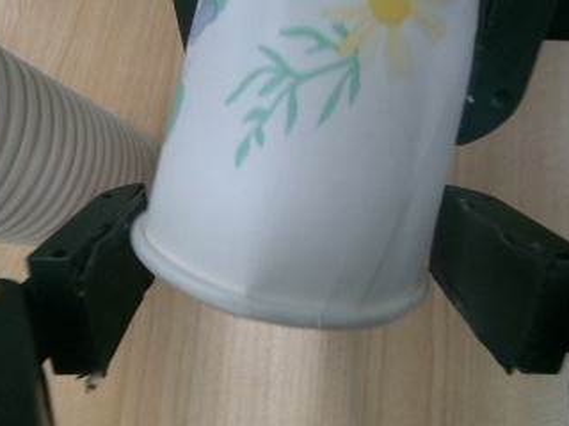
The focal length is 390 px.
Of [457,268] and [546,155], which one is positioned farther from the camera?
[546,155]

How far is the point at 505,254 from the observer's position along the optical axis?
0.256 feet

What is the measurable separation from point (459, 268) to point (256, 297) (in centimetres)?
5.3

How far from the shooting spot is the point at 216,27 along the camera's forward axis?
68 millimetres

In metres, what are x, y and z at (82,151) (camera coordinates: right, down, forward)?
(-0.080, -0.024, 0.148)

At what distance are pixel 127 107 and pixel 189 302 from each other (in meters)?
0.119

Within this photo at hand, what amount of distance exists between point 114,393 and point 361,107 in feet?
0.642

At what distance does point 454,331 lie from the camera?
0.501ft

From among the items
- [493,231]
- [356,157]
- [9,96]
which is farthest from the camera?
[9,96]

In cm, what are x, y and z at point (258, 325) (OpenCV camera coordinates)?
(-1.2, 5.1, 17.5)

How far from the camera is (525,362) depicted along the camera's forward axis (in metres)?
0.076

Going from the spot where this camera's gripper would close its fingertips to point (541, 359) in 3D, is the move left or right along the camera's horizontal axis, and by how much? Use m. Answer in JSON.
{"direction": "right", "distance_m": 0.044}

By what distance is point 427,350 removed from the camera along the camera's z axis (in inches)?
6.06

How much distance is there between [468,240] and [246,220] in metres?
0.054

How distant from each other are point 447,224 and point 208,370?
0.131m

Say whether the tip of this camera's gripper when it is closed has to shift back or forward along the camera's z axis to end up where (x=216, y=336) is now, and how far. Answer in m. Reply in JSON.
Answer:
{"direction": "forward", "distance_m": 0.068}

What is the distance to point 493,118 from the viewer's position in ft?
0.236

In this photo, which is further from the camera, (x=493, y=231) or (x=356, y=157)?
(x=493, y=231)

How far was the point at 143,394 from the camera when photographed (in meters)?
0.185

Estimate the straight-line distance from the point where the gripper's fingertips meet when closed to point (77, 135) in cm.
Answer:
9.7

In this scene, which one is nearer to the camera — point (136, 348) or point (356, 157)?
point (356, 157)

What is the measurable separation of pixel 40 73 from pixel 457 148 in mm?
169

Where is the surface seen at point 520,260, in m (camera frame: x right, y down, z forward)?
(0.045, 0.009, 0.075)

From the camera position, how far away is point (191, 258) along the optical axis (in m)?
0.074

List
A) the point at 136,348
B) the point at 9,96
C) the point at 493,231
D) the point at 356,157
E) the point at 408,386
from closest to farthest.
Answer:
the point at 356,157 < the point at 493,231 < the point at 9,96 < the point at 408,386 < the point at 136,348

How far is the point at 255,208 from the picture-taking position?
0.067 m

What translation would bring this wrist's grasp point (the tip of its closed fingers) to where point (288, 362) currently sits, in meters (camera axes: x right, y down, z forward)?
(-0.003, 0.063, 0.056)
